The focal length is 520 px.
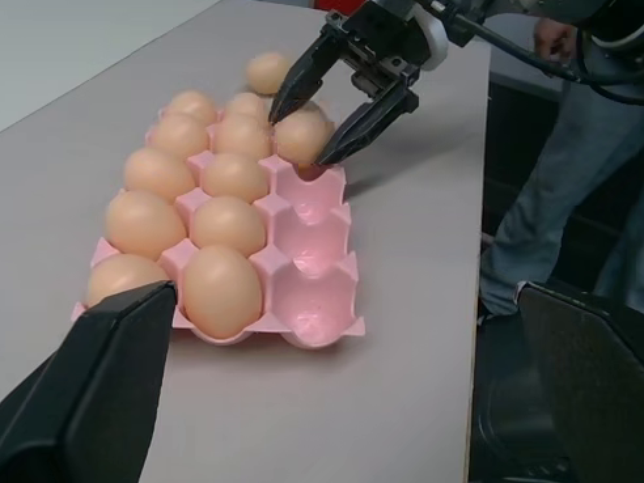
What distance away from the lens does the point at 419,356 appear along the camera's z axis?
0.256m

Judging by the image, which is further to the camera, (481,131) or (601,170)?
(601,170)

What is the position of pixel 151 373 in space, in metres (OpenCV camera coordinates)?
(-0.029, 0.022, 0.085)

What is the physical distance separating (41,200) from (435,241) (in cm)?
25.5

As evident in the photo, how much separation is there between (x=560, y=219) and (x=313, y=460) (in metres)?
0.957

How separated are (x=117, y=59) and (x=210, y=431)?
0.425 m

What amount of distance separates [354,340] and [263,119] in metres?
0.182

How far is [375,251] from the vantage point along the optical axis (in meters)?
0.325

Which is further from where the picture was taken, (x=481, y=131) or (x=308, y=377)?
(x=481, y=131)

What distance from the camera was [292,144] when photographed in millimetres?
341

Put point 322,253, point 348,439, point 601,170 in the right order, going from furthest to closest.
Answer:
point 601,170 → point 322,253 → point 348,439

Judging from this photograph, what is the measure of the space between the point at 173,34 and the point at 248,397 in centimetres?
48.9

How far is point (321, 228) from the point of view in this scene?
0.284m

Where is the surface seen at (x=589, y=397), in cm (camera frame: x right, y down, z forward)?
(4.2, 2.5, 8.1)

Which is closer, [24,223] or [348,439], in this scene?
[348,439]

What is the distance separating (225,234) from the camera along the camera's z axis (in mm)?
259

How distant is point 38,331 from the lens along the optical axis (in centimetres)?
24.4

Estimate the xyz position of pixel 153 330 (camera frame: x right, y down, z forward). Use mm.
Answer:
(-29, 15, 86)

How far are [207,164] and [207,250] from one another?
0.094 metres

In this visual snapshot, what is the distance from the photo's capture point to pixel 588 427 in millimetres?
82

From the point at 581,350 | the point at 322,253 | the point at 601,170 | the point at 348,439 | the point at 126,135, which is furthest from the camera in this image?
the point at 601,170

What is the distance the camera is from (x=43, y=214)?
1.030 ft

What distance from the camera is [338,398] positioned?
233mm
